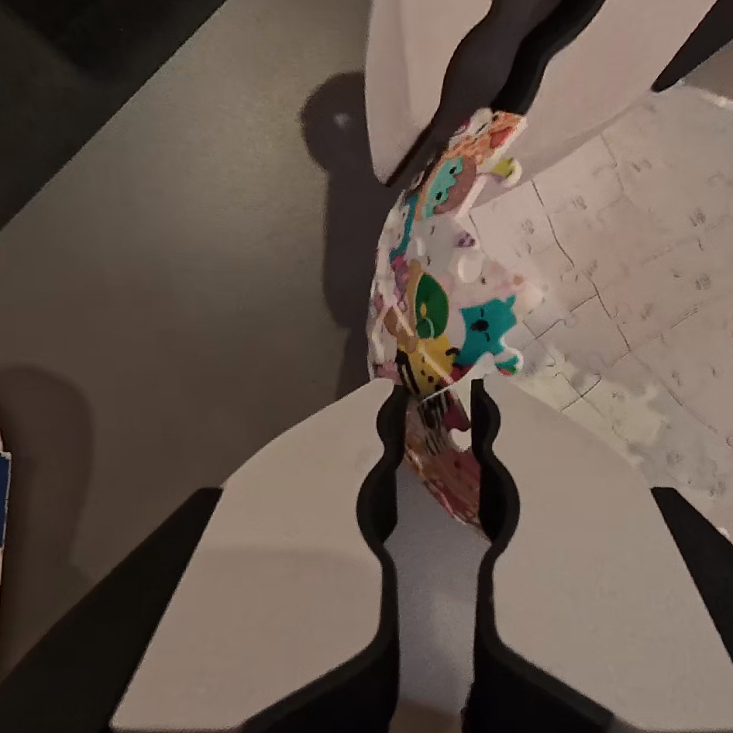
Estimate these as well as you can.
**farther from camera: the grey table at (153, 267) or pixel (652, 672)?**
The grey table at (153, 267).

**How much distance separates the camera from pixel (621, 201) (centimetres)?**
About 17.8 centimetres.

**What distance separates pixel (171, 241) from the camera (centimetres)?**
About 22.0 centimetres.

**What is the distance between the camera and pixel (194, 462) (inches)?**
About 8.6 inches.

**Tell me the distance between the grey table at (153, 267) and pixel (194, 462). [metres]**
About 0.065 metres.

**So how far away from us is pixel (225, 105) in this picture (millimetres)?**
About 224 millimetres.

